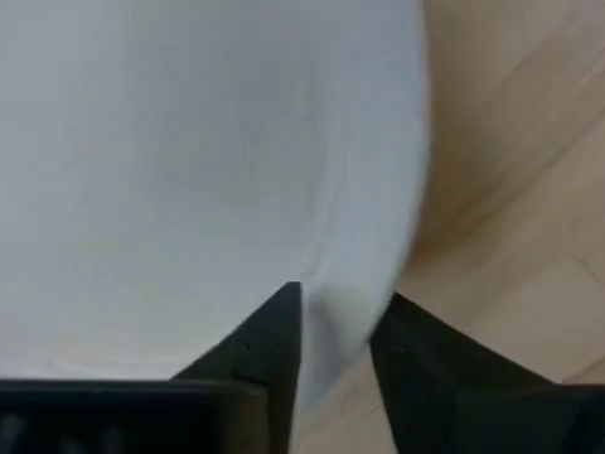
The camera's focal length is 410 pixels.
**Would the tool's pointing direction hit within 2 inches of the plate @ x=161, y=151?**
no

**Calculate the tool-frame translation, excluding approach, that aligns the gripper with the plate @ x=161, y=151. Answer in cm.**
Move 5.0 centimeters left and 3.7 centimeters up.

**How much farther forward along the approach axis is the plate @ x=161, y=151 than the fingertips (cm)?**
Estimated 2.0 centimeters.

